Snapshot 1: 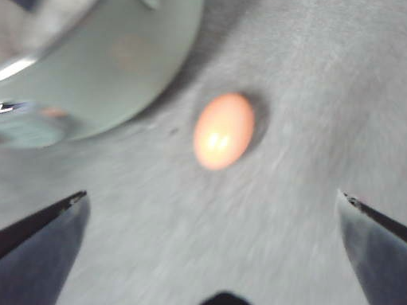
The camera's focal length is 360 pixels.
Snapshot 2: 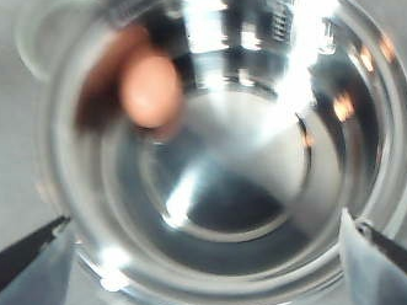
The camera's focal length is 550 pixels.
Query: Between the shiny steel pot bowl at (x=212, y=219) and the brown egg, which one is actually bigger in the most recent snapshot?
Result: The shiny steel pot bowl.
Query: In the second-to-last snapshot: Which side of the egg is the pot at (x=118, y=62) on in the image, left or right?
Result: Left.
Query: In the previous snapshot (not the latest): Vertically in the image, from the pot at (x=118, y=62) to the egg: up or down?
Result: Down.
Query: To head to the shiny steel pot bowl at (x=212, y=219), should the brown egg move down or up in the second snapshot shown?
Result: Down.
